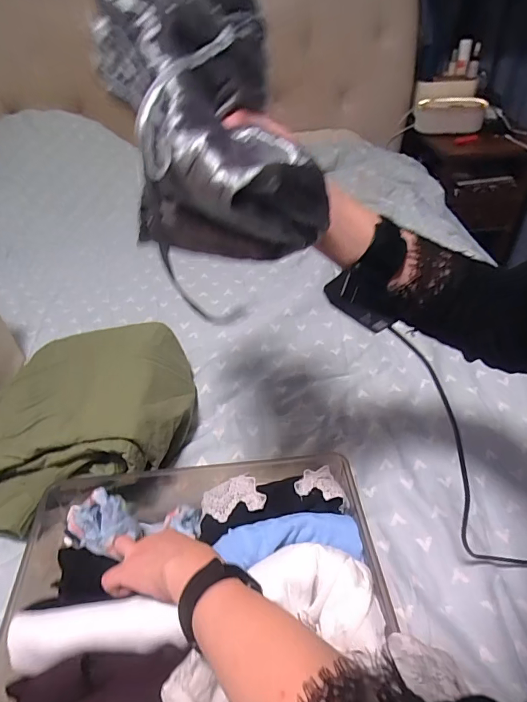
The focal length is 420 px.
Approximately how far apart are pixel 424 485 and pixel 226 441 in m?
0.299

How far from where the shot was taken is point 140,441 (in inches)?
21.21

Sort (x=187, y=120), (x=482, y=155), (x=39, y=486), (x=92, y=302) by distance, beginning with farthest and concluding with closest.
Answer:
(x=482, y=155)
(x=92, y=302)
(x=39, y=486)
(x=187, y=120)

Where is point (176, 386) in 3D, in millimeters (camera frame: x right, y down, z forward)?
(-137, 57, 664)

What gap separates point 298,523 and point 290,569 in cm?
4.8

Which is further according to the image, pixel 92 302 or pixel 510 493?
pixel 92 302

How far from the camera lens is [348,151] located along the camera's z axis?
1.397 m

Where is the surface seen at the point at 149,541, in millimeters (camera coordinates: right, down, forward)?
(-118, 198, 430)

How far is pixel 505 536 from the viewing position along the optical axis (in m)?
0.539

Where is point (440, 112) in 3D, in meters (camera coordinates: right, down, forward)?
(0.648, -0.869, 1.573)

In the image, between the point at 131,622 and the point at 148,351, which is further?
the point at 148,351

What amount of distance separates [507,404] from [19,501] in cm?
74.8

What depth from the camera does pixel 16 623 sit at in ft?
1.283

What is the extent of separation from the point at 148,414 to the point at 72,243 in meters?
0.846

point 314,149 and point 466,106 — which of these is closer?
point 314,149

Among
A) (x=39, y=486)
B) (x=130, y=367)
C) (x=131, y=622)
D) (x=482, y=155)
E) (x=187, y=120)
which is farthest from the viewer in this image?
(x=482, y=155)

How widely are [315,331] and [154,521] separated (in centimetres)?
47.1

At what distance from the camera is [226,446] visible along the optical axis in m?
0.657

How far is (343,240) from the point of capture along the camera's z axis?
1.253 ft

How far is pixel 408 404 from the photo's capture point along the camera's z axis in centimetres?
70.8

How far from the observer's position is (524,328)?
352 mm

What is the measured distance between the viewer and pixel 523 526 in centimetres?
54.6

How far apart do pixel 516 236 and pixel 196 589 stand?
1741mm
